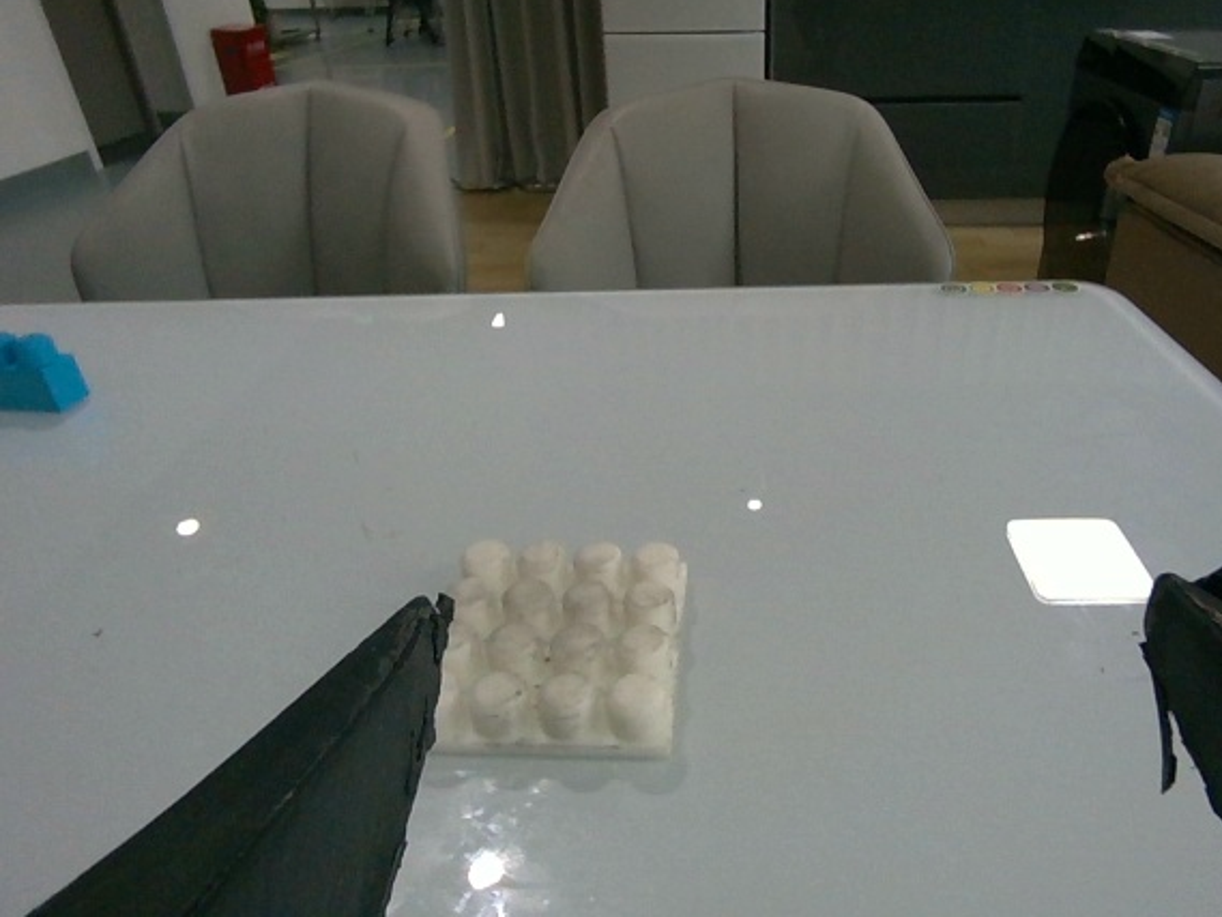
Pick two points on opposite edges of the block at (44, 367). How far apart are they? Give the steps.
True span: about 6.1 cm
Edge pixels: (44, 336), (44, 411)
Span in pixels = 411 - 336 = 75 px
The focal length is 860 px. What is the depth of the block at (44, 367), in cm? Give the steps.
Distance = focal length * true span / span in pixels = 860 * 6.1 / 75 = 69.9 cm
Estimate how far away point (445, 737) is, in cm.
39.9
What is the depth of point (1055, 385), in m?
0.703
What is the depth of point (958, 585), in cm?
49.4
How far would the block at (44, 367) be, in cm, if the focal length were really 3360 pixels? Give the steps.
Distance = focal length * true span / span in pixels = 3360 * 6.1 / 75 = 273.3 cm
